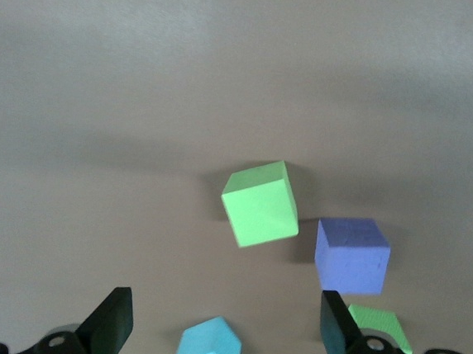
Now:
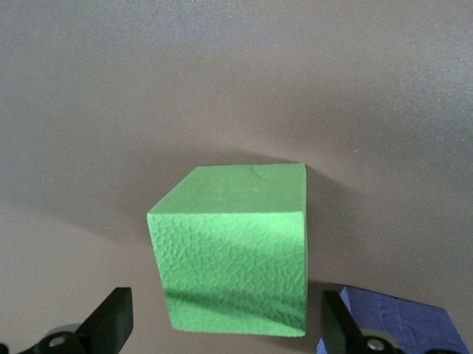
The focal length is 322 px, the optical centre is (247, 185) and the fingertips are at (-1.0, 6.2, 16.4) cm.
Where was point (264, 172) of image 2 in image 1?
[264, 168]
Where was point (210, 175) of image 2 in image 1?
[239, 175]
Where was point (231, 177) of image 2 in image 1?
[250, 174]
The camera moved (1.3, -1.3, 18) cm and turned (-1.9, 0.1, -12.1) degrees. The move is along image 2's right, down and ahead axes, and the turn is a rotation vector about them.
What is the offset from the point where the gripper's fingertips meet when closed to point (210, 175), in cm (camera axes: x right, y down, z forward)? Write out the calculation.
Same point in image 1: (239, 175)
Lens distortion: small
With the camera's turn undone = (239, 175) rotated by (1.9, -0.1, 12.1) degrees = (242, 163)
Parallax in x = 242 − 210 = 32 px
Pixels from centre = 242 − 247 = -5 px
Depth = (focal length × move right − pixels from centre × move ahead) ÷ parallax = (322 × 1.3 − (-5) × 18) ÷ 32 = (418.6 − (-90)) ÷ 32 = 508.6 ÷ 32 = 15.9 cm
Right of the camera = (x − centre x) × depth ÷ focal length = (210 − 247) × 15.9 ÷ 322 = -1.8 cm
Down from the camera = (y − centre y) × depth ÷ focal length = (175 − 185) × 15.9 ÷ 322 = -0.5 cm
From the fingertips = (right, down, depth) − fingertips = (-1.8, -0.5, 15.9) − (-1.0, 6.2, 16.4) = (-0.8, -6.7, -0.5) cm
Between the fingers? no
